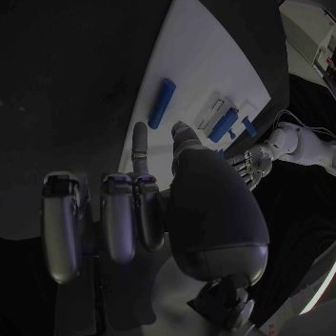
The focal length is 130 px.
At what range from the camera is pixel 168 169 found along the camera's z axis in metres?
0.282

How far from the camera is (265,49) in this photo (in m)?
0.143

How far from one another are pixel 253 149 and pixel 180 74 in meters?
0.386

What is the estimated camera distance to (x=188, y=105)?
17.0 centimetres

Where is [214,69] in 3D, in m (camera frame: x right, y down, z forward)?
(0.061, -0.101, 0.140)

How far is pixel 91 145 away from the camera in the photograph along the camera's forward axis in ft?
0.481

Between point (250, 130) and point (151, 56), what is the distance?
0.906 ft

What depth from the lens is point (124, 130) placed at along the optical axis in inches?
6.21

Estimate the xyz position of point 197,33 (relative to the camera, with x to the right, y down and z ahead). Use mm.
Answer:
(30, -105, 95)

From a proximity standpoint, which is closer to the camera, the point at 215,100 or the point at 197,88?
the point at 197,88

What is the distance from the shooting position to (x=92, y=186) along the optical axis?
224mm

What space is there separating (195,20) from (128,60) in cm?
6.9

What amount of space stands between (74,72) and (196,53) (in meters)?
0.120

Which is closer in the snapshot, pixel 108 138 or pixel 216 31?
pixel 216 31

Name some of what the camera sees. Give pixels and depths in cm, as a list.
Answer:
- board (216,47): 11.5 cm
- rod (161,102): 13.1 cm

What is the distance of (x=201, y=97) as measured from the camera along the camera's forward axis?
0.555ft

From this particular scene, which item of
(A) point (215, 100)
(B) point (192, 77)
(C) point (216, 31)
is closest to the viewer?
(C) point (216, 31)

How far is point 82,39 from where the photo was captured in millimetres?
62
